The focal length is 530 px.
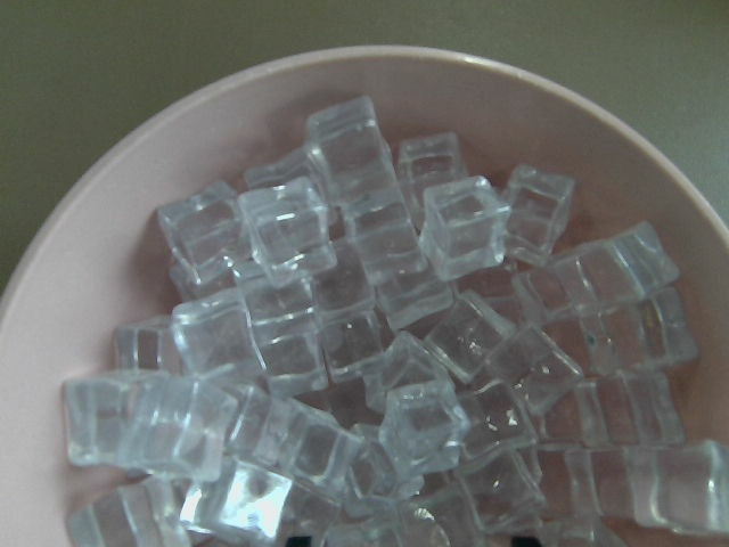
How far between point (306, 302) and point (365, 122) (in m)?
0.059

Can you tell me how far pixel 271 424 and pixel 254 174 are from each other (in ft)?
0.262

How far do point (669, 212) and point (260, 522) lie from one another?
0.477ft

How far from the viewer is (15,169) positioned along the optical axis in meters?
0.235

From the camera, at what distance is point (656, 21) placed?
270mm

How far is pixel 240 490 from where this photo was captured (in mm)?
150

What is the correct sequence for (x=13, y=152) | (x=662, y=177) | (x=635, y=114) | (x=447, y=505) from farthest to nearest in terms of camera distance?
(x=635, y=114)
(x=13, y=152)
(x=447, y=505)
(x=662, y=177)

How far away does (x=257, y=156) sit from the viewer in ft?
0.553

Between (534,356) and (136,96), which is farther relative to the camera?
(136,96)

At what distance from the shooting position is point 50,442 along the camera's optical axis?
0.141 m

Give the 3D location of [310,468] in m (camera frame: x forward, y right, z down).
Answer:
(0.166, -0.018, 0.062)

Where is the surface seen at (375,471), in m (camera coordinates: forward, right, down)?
(0.168, 0.003, 0.064)

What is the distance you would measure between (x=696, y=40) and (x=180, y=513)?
0.314m

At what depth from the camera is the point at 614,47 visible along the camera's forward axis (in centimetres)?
26.5

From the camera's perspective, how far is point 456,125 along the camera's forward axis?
0.168m

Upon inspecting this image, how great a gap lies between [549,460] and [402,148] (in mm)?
113

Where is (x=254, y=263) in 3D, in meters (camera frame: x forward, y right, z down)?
(0.165, -0.035, -0.003)

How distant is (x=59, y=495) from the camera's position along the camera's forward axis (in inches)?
5.51

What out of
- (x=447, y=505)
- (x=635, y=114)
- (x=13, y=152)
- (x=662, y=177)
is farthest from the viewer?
(x=635, y=114)

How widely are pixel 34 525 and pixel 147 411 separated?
0.037m

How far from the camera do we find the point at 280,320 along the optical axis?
0.550ft

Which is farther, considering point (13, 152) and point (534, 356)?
point (13, 152)
